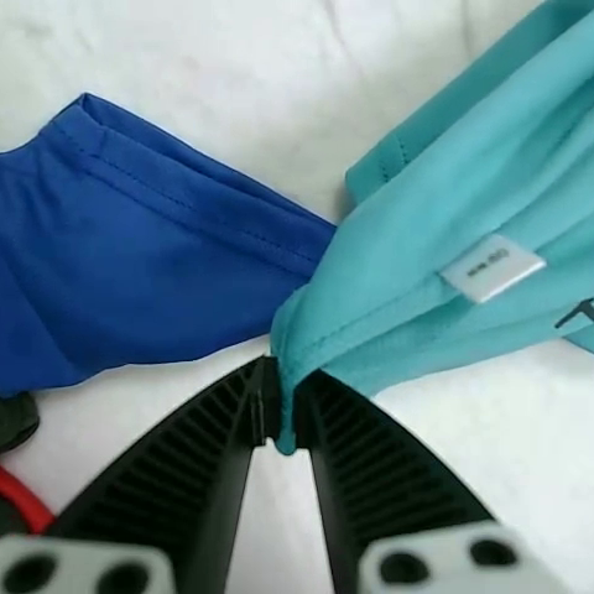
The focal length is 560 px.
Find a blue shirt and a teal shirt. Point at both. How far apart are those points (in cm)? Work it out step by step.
Blue shirt: pixel (77, 246), depth ≈ 18.4 cm
Teal shirt: pixel (511, 212), depth ≈ 13.0 cm
Difference across the image ≈ 12.4 cm
Depth difference = 18.4 − 13.0 = 5.4 cm
Distance = √(difference across the image² + depth difference²) = √(12.4² + 5.4²) = 13.5 cm
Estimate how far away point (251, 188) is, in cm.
18.0
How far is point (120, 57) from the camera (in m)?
0.181
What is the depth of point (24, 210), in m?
0.183
